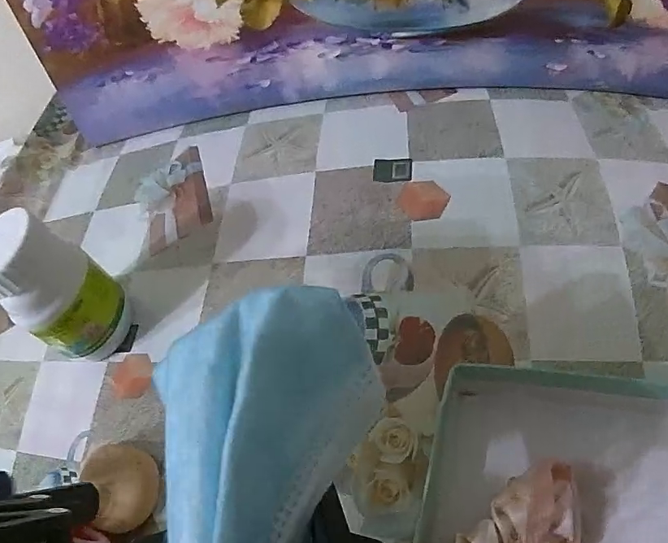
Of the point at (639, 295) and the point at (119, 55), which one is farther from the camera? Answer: the point at (119, 55)
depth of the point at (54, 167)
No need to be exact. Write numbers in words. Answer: forty-three centimetres
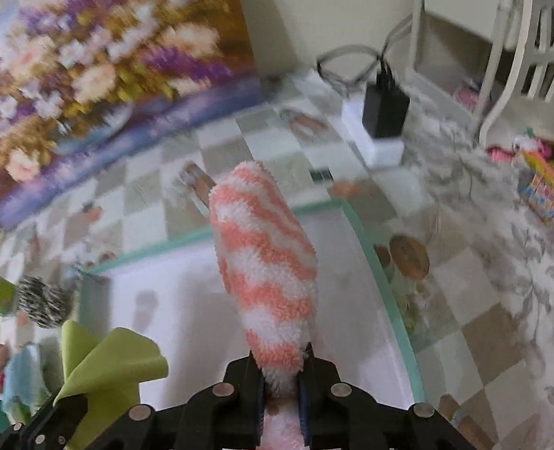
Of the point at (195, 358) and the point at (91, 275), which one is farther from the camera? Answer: the point at (91, 275)
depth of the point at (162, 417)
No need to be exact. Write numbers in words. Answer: six centimetres
